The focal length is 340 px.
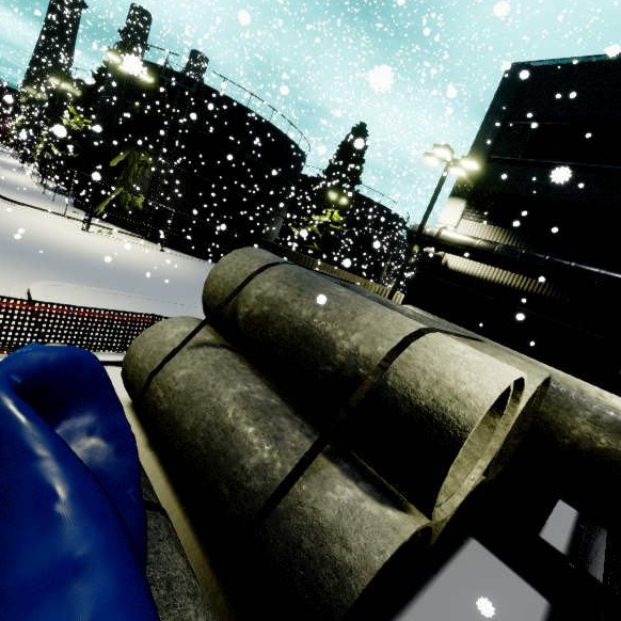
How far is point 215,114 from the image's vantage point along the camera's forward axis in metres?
25.7

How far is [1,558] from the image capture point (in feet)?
5.58

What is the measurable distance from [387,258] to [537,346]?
3405cm

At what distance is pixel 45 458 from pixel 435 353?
12.0ft

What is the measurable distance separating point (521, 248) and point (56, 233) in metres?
22.5

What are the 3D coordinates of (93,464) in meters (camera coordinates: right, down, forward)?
(-1.69, 1.20, 2.68)

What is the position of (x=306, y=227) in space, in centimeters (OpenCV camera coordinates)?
(-32, -847, 3496)

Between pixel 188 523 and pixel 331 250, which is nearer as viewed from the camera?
pixel 188 523

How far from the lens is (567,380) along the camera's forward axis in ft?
22.0

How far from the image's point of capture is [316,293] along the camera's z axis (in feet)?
17.7

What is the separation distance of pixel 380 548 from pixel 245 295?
419cm

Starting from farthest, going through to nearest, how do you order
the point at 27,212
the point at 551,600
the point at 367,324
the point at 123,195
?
the point at 123,195 > the point at 27,212 > the point at 551,600 > the point at 367,324

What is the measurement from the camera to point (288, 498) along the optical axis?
3.61 metres

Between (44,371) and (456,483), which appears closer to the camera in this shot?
(44,371)

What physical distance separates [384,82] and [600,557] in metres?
7.63

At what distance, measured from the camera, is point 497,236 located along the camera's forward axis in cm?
1494

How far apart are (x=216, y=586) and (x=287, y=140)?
102 feet

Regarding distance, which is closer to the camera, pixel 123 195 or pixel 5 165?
pixel 123 195

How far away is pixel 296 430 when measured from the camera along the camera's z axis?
4376mm

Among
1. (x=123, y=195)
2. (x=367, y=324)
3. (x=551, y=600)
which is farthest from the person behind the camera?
(x=123, y=195)

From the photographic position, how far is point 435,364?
12.8 feet

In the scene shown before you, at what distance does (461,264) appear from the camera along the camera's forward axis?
623 inches

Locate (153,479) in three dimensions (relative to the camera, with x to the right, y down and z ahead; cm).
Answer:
(-240, 259, 524)
